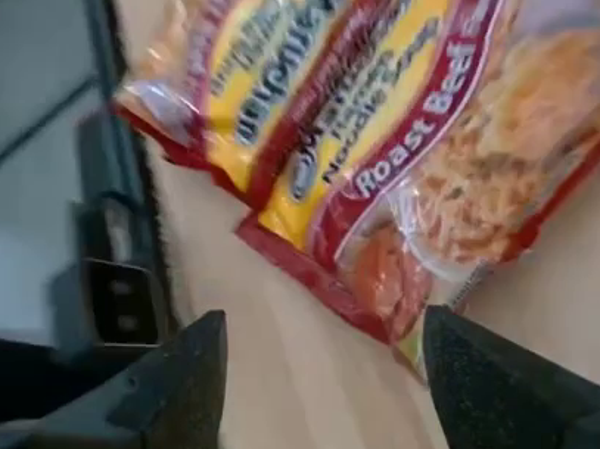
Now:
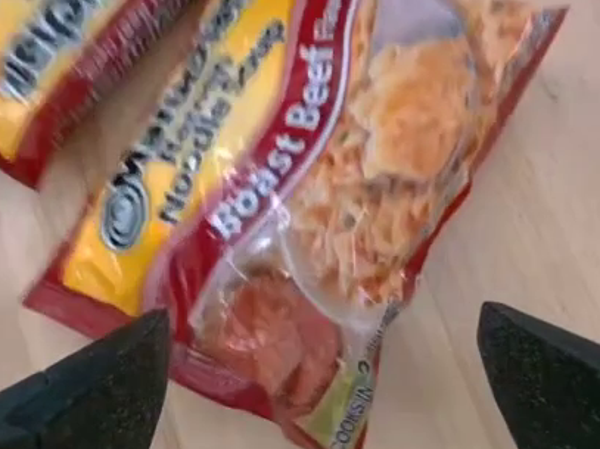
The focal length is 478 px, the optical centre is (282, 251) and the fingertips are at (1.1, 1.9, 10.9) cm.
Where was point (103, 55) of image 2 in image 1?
[305, 101]
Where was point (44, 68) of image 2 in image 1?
[264, 121]
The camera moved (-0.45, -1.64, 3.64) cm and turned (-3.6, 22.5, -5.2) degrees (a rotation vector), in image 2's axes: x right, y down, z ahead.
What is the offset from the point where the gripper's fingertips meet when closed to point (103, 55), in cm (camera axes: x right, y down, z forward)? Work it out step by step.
Same point in image 1: (305, 101)
Lens distortion: small
Corrected for the turn = (305, 101) rotated by (3.6, -22.5, 5.2) degrees = (126, 51)
Parallax in x = 126 - 103 = 23 px
Pixels from centre = 126 - 282 = -156 px
Depth = (focal length * move right - pixels from centre * move ahead) / parallax = (478 * (-0.45) - (-156) * 3.64) / 23 = (-215.1 - (-567.84)) / 23 = 352.74 / 23 = 15.3 cm
Right of the camera = (x - centre x) * depth / focal length = (103 - 282) * 15.3 / 478 = -5.7 cm
Down from the camera = (y - centre y) * depth / focal length = (55 - 251) * 15.3 / 478 = -6.3 cm
Offset = (right, down, depth) - fingertips = (-5.7, -6.3, 15.3) - (1.1, 1.9, 10.9) = (-6.8, -8.2, 4.4) cm
If I closed now, would that point be between the fingertips? no
